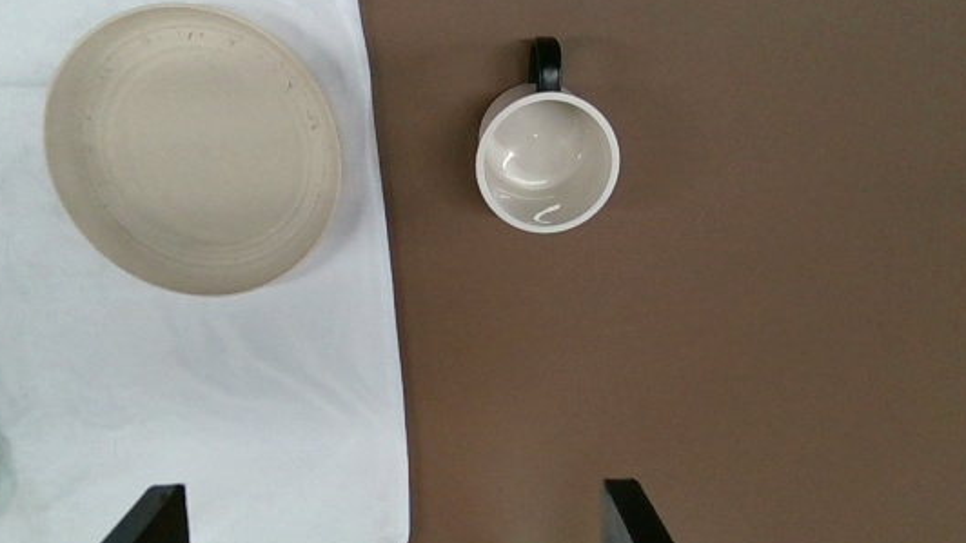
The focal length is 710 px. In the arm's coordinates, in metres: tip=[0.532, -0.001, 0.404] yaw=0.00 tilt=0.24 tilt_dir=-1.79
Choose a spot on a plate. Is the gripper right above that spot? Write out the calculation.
Plate: at (193, 144)
Where the gripper would land: (449, 137)
Offset right in the picture: about -0.199 m
Offset up in the picture: about -0.001 m
Picture right, in the arm's axes = (cos(yaw), sin(yaw)) = (cos(0.00), sin(0.00)) = (1.000, 0.000)
Picture up, in the arm's axes = (-sin(yaw), cos(yaw)) = (0.000, 1.000)
Move = offset right * picture right + offset up * picture up = -0.199 * (1.000, 0.000) + (-0.001) * (0.000, 1.000) = (-0.199, -0.001) m
Target = tip + move = (0.532, -0.001) + (-0.199, -0.001) = (0.333, -0.002) m
Length of the move = sqrt((-0.199)^2 + (-0.001)^2) = 0.199 m
Lined up (within 0.02 m)? 0.199 >= 0.02, so no
